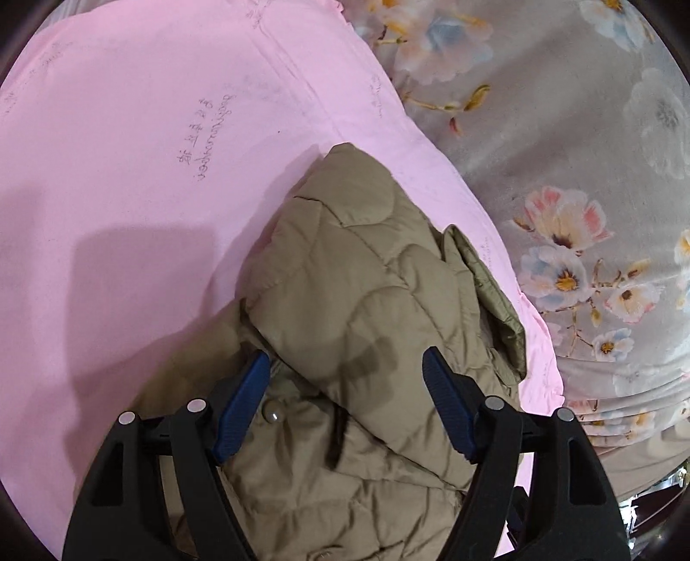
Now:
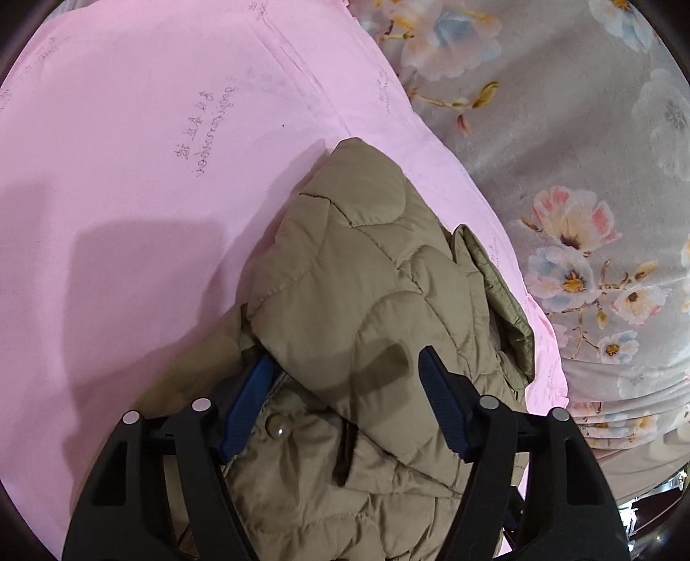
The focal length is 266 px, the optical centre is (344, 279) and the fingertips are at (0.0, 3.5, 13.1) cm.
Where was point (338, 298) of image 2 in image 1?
[329, 291]
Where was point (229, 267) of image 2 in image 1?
[228, 265]
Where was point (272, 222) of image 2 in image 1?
[268, 223]
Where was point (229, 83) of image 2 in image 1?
[227, 91]
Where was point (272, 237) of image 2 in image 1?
[269, 236]
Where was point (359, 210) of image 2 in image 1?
[349, 211]
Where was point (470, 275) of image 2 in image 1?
[460, 273]
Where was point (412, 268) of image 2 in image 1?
[398, 265]
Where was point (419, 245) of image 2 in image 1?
[406, 244]
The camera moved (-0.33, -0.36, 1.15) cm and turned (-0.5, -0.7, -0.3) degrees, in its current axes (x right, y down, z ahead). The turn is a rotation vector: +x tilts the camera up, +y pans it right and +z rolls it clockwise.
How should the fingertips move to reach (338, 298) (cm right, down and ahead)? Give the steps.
In image 1: (329, 291)
Lens distortion: small
With the camera's turn undone = (329, 291) rotated by (0.5, 0.7, 0.3) degrees = (332, 289)
Shift in y = 289 - 298 = -9 px, too small to triangulate
Estimated depth ~ 11.9 cm
Right of the camera = (x - centre x) * depth / focal length = (338 - 344) * 11.9 / 266 = -0.3 cm
Down from the camera = (y - centre y) * depth / focal length = (298 - 279) * 11.9 / 266 = 0.8 cm
From the fingertips = (right, down, depth) - fingertips = (-0.3, 0.8, 11.9) - (0.0, 3.5, 13.1) = (-0.3, -2.7, -1.2) cm
Between the fingers? no
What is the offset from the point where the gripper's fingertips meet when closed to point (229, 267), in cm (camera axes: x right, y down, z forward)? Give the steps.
In image 1: (228, 265)
Lens distortion: small
With the camera's turn undone = (228, 265) rotated by (0.5, 0.7, 0.3) degrees = (232, 262)
Shift in y = 262 - 267 = -5 px, too small to triangulate
Estimated depth ~ 13.7 cm
Right of the camera ~ -6.3 cm
Down from the camera ~ -0.7 cm
From the fingertips = (right, down, depth) - fingertips = (-6.3, -0.7, 13.7) - (0.0, 3.5, 13.1) = (-6.3, -4.2, 0.6) cm
Between the fingers? no
